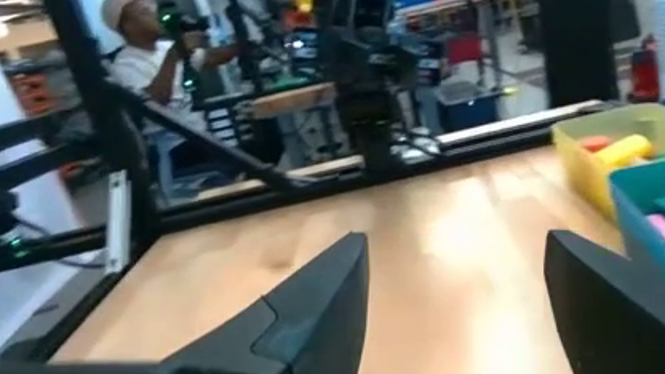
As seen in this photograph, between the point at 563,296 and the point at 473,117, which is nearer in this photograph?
the point at 563,296

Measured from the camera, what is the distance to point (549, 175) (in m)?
0.58

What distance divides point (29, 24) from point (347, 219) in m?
4.13

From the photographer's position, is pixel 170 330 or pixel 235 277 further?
pixel 235 277

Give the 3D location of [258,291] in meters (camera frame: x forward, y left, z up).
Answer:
(0.515, 0.069, -0.100)

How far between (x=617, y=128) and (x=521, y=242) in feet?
0.82

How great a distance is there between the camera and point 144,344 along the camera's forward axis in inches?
18.94

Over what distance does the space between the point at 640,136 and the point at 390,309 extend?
1.247 feet

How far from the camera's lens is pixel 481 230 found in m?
0.50

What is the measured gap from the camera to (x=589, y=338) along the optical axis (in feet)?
0.27

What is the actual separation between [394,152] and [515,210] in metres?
0.26

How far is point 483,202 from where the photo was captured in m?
0.56

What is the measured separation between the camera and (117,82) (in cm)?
77.6

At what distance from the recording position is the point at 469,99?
8.054 ft

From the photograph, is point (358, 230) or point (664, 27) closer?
point (358, 230)

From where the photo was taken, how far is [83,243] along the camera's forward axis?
2.773 feet

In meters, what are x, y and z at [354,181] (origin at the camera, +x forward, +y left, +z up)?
(0.736, -0.032, 0.008)

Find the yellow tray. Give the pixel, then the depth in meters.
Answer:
[643, 147], 0.541 meters
